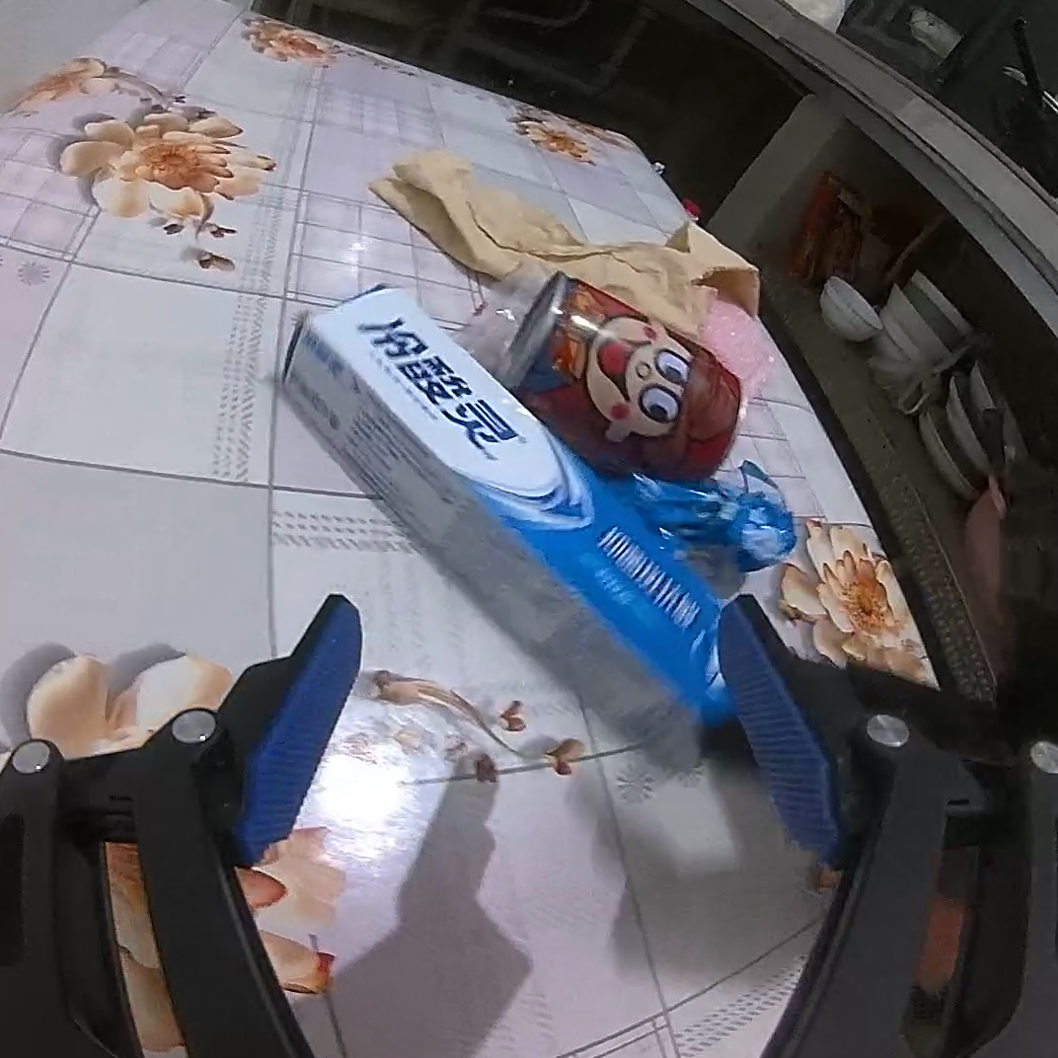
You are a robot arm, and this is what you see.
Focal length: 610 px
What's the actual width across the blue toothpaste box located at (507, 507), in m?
~0.059 m
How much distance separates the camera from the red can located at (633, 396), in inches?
~8.9 in
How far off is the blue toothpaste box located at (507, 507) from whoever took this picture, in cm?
~19.0 cm
